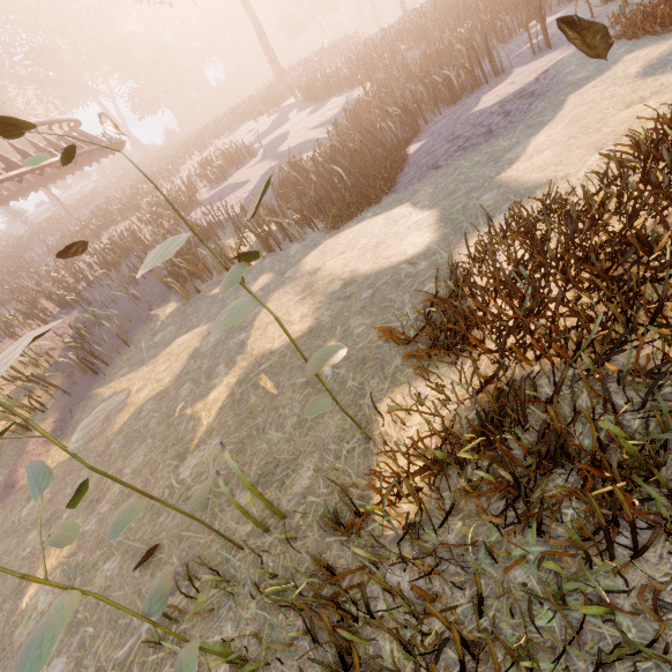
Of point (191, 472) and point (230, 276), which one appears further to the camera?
point (191, 472)

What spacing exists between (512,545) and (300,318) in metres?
4.70

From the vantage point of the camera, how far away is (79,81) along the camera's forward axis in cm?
5483

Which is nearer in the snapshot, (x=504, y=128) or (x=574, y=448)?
(x=574, y=448)

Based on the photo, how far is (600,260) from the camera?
3321 mm

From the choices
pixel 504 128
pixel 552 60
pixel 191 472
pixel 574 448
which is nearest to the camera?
pixel 574 448

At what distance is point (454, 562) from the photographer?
2.33 meters

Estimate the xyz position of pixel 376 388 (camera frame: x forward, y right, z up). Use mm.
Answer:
(3893, 426, -548)

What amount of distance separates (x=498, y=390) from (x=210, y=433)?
394 cm

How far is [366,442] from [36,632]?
2.42 meters

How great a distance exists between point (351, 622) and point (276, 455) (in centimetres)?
186

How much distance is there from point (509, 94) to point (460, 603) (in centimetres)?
1083

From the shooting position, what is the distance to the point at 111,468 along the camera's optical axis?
6253 millimetres

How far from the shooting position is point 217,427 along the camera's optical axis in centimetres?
519

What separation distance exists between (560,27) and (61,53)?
224ft

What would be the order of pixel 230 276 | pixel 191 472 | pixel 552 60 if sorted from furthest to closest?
pixel 552 60 → pixel 191 472 → pixel 230 276

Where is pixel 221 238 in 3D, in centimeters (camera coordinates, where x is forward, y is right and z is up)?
(1405, -441, 375)

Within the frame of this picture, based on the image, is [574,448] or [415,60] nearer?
[574,448]

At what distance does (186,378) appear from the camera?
738 cm

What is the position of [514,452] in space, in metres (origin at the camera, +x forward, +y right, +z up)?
(2.61, 1.25, -0.81)

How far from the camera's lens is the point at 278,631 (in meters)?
2.64

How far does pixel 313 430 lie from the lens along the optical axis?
13.1 ft

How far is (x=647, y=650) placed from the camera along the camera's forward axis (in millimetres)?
1485
